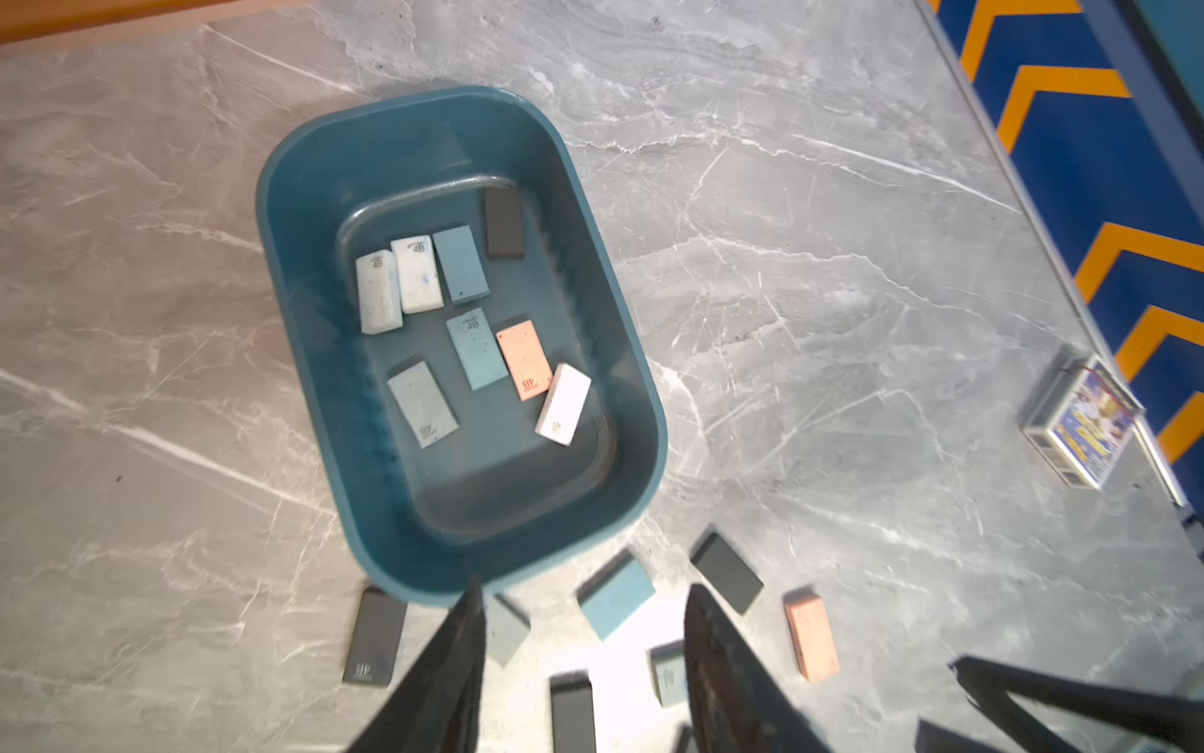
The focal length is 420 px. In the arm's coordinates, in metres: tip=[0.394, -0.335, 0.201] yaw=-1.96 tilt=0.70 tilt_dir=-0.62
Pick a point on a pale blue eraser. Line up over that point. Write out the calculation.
Pale blue eraser: at (470, 331)
Spot straight below the gripper: (535, 516)
Offset right in the picture ≈ -0.044 m
Offset up in the picture ≈ 0.108 m
Picture right, in the arm's axes = (cos(yaw), sin(yaw)) = (cos(-1.96), sin(-1.96)) = (-0.379, -0.925)
Picture up, in the arm's axes = (-sin(yaw), cos(yaw)) = (0.925, -0.379)
Move = offset right × picture right + offset up × picture up = -0.044 × (-0.379, -0.925) + 0.108 × (0.925, -0.379) = (0.117, 0.000) m
New position = tip + move = (0.394, -0.335) + (0.117, 0.000) = (0.511, -0.335) m
Distance to move = √(0.117² + 0.000²) = 0.117 m
Lined up before the move (within 0.02 m)? 0.117 ≥ 0.02, so no
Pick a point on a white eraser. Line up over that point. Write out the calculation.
White eraser: at (570, 383)
Spot straight below the gripper: (535, 516)
Offset right in the picture ≈ 0.020 m
Offset up in the picture ≈ 0.077 m
Picture right, in the arm's axes = (cos(yaw), sin(yaw)) = (cos(-1.96), sin(-1.96)) = (-0.379, -0.925)
Picture up, in the arm's axes = (-sin(yaw), cos(yaw)) = (0.925, -0.379)
Move = offset right × picture right + offset up × picture up = 0.020 × (-0.379, -0.925) + 0.077 × (0.925, -0.379) = (0.064, -0.048) m
New position = tip + move = (0.394, -0.335) + (0.064, -0.048) = (0.458, -0.383) m
Distance to move = √(0.064² + (-0.048)²) = 0.080 m
Lined up before the move (within 0.02 m)? 0.080 ≥ 0.02, so no
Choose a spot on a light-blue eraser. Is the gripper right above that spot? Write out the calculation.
Light-blue eraser: at (453, 241)
Spot straight below the gripper: (535, 516)
Offset right in the picture ≈ -0.058 m
Offset up in the picture ≈ 0.164 m
Picture right, in the arm's axes = (cos(yaw), sin(yaw)) = (cos(-1.96), sin(-1.96)) = (-0.379, -0.925)
Picture up, in the arm's axes = (-sin(yaw), cos(yaw)) = (0.925, -0.379)
Move = offset right × picture right + offset up × picture up = -0.058 × (-0.379, -0.925) + 0.164 × (0.925, -0.379) = (0.174, -0.009) m
New position = tip + move = (0.394, -0.335) + (0.174, -0.009) = (0.568, -0.344) m
Distance to move = √(0.174² + (-0.009)²) = 0.174 m
Lined up (within 0.02 m)? 0.174 ≥ 0.02, so no
